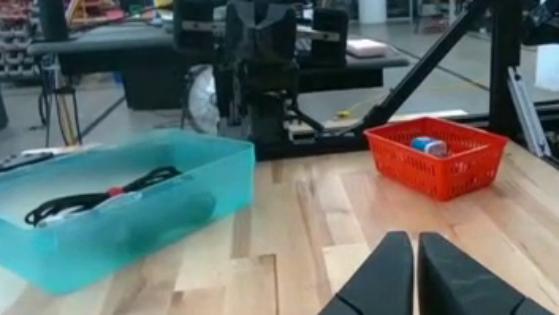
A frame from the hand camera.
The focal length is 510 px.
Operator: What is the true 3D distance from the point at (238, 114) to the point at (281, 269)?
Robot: approx. 33.3 centimeters
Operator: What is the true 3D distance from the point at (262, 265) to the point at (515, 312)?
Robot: approx. 43.4 centimeters
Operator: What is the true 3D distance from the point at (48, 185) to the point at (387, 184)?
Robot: approx. 39.9 centimeters
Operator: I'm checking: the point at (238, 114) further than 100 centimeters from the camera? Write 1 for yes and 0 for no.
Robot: 0
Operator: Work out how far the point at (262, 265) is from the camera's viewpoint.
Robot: approx. 48.9 centimeters
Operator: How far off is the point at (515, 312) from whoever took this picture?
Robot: approx. 6.5 centimeters
